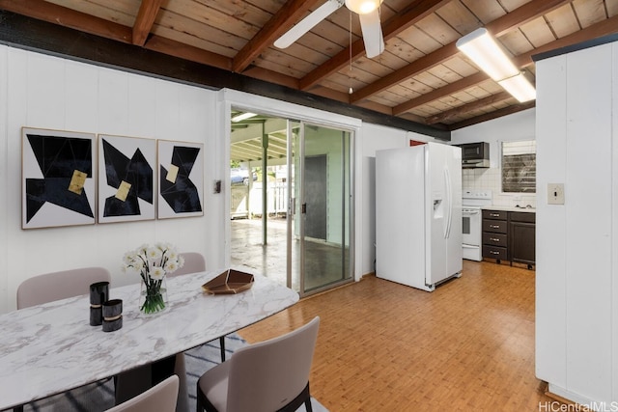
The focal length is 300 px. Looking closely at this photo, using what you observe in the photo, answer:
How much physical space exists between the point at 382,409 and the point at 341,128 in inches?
126

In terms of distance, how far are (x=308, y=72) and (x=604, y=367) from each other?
3373mm

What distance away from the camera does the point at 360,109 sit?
4.28 metres

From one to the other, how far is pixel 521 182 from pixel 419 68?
355 centimetres

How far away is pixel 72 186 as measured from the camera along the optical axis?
2.20 meters

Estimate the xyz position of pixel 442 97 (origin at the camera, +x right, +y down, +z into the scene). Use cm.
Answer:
(186, -151, 423)

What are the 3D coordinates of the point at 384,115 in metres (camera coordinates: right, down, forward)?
(1.17, -1.40, 4.67)

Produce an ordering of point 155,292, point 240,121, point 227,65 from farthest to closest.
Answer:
point 240,121 → point 227,65 → point 155,292

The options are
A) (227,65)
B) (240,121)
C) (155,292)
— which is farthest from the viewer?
(240,121)

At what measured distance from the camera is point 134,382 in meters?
1.38

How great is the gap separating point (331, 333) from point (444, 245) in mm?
2179

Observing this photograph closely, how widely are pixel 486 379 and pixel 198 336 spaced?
2.00 meters

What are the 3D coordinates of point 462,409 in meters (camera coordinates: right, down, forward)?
(0.92, 1.23, 1.83)

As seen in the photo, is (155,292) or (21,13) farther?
(21,13)

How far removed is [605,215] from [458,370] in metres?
1.38

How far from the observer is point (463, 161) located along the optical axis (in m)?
5.66

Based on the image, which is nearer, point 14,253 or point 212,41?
point 14,253

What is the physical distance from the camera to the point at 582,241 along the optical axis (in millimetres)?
1819

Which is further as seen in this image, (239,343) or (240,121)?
(240,121)

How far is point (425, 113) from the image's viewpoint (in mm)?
5145

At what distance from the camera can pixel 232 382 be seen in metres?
1.06

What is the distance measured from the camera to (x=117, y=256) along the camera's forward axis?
244 cm

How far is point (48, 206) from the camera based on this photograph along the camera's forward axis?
83.0 inches
